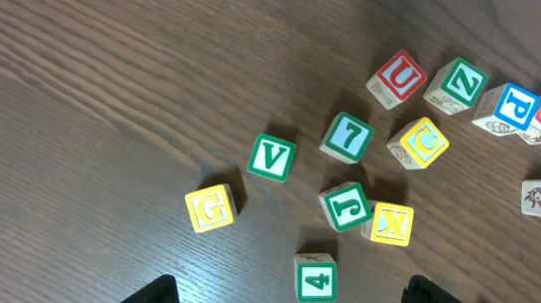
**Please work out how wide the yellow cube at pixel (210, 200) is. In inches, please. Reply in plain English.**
Edge to edge, the yellow cube at pixel (210, 200) spans 1.3 in.

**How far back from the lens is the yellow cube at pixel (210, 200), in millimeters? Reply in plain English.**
The distance between the lens and the yellow cube at pixel (210, 200) is 241 mm.

